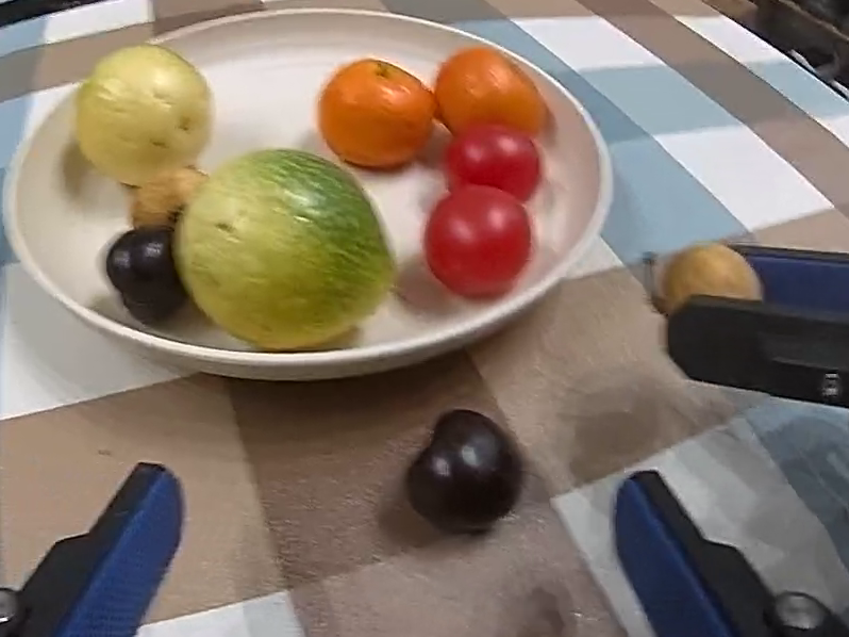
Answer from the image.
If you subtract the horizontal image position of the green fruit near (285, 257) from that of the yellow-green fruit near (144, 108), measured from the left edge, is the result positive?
No
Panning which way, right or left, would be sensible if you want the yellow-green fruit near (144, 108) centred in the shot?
Left
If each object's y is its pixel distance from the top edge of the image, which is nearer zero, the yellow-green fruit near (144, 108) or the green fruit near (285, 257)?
The yellow-green fruit
